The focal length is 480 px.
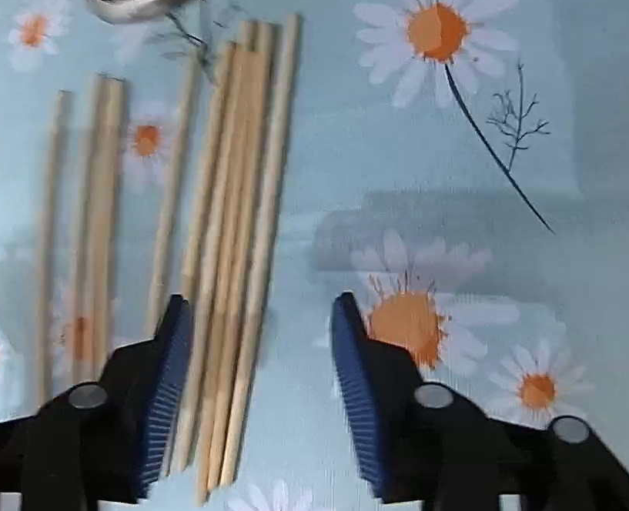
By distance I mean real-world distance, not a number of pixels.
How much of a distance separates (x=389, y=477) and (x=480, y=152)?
122 millimetres

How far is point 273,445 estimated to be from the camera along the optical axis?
18.6 cm

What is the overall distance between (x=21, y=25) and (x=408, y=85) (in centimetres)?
25.1

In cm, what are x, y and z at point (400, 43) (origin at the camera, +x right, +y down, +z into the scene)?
(3.5, -7.9, 16.5)

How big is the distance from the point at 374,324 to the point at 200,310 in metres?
0.073

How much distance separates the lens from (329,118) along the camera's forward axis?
175mm

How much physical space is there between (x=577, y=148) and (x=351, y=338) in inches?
4.30

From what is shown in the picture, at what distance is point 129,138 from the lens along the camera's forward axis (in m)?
0.206

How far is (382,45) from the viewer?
0.168 metres

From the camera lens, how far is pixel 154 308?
20.2cm

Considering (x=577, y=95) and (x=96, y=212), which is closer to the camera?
(x=577, y=95)

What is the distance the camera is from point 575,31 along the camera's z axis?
0.143 metres

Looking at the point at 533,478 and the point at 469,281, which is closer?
the point at 533,478

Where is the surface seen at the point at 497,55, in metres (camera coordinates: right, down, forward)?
(0.070, -0.071, 0.154)

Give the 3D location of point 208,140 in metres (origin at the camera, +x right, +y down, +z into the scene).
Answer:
(-0.044, -0.048, 0.190)

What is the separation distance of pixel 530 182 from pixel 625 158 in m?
0.039

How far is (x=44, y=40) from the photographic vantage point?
8.96 inches

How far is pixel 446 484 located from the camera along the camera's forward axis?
0.063 metres

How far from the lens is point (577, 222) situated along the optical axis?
0.485ft

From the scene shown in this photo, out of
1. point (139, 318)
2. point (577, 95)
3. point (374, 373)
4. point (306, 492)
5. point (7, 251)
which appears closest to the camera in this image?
point (374, 373)

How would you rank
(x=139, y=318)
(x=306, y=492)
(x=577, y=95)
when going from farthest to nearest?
(x=139, y=318)
(x=306, y=492)
(x=577, y=95)

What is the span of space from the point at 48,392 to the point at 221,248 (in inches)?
5.63

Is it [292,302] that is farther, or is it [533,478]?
[292,302]
